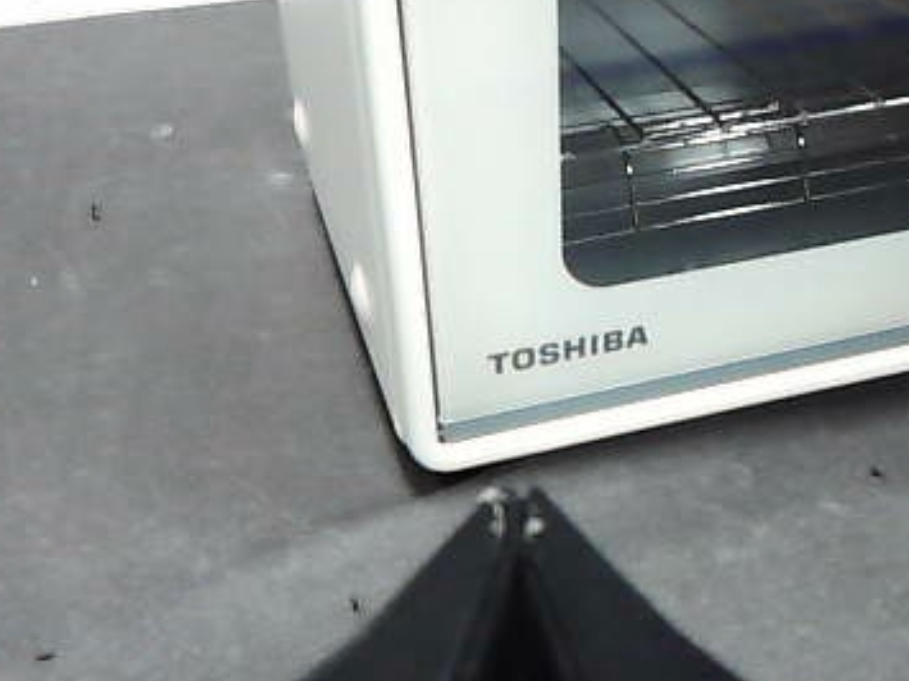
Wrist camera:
> How far in front of the end effector tip, along its axis, is the cream oven near 449,62? Give it in mm. Answer in JSON.
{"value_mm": 135}
> In the gripper frame, what is the left/right and up/down move toward the cream oven near 449,62? Give it in mm. Answer in JSON. Positive means left and down.
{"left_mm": 15, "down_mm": -32}
